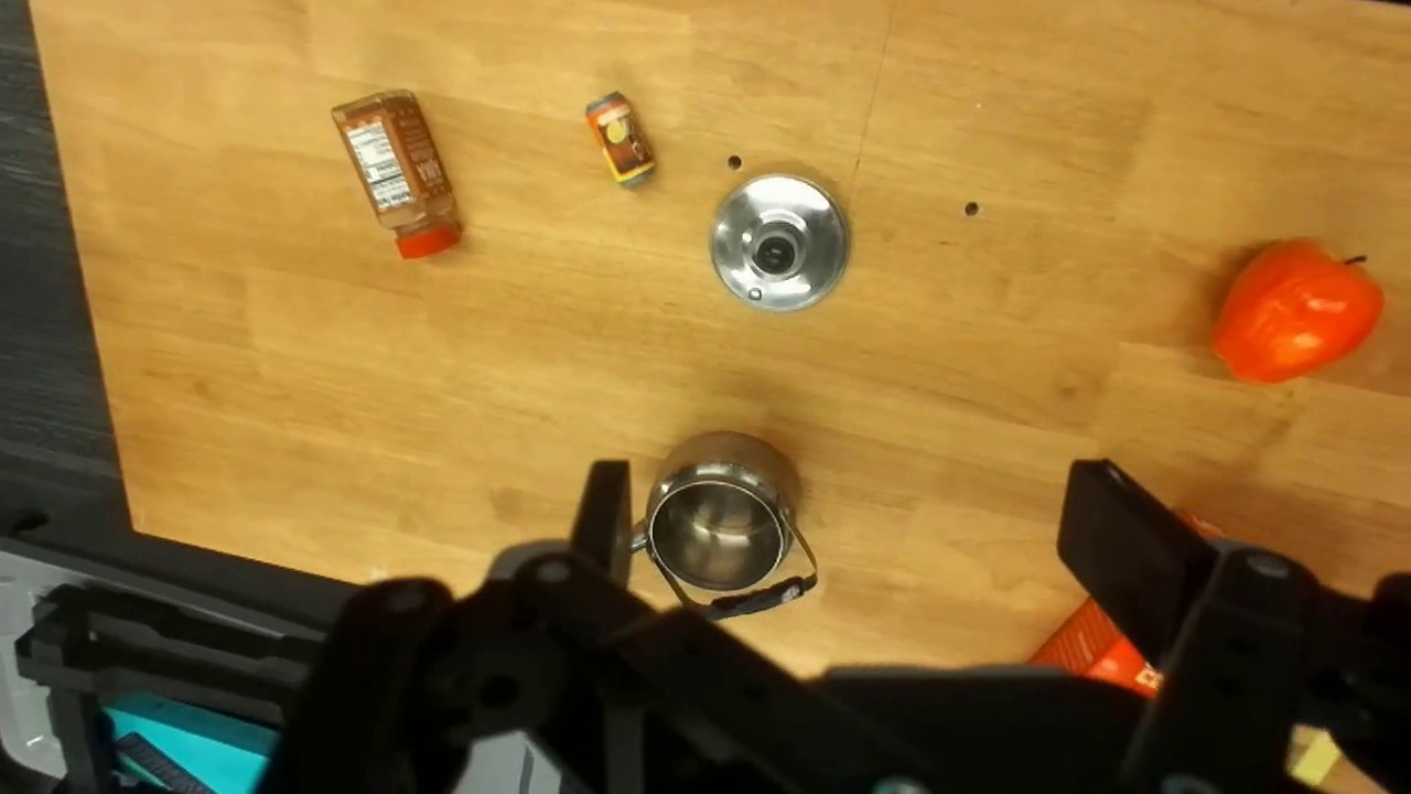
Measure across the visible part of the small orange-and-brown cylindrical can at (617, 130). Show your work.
Actual size ≈ 5.4 cm
Opposite edges: (602, 98), (640, 177)
Size in pixels = sqrt((640 - 602)^2 + (177 - 98)^2) = 88 px
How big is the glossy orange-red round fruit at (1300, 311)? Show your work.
Actual size ≈ 8.1 cm
Opposite edges: (1274, 383), (1323, 249)
Size in pixels = sqrt((1323 - 1274)^2 + (383 - 249)^2) = 143 px
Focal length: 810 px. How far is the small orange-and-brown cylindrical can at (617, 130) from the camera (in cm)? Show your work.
Depth = focal length * actual size / size in pixels = 810 * 5.4 / 88 = 49.7 cm
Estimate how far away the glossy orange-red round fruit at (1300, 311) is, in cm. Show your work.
Depth = focal length * actual size / size in pixels = 810 * 8.1 / 143 = 45.9 cm
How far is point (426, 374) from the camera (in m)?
0.656
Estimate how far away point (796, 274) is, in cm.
55.3
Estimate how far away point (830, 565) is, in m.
0.671
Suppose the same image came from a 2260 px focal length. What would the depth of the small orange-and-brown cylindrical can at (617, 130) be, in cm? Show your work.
Depth = focal length * actual size / size in pixels = 2260 * 5.4 / 88 = 138.7 cm
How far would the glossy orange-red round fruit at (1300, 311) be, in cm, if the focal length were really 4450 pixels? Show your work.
Depth = focal length * actual size / size in pixels = 4450 * 8.1 / 143 = 252.1 cm
